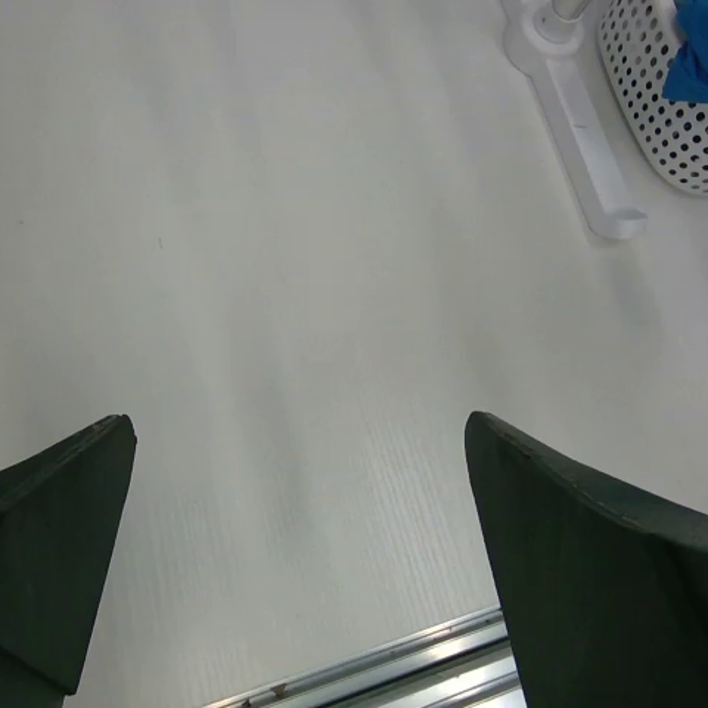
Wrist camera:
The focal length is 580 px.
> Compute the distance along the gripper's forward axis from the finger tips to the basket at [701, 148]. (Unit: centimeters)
About 31.3 centimeters along the axis.
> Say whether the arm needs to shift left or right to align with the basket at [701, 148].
Easy: right.
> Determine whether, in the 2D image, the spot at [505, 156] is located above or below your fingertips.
In the 2D image, the spot at [505, 156] is above the fingertips.
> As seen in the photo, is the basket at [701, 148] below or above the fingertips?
The basket at [701, 148] appears above the fingertips in the photo.
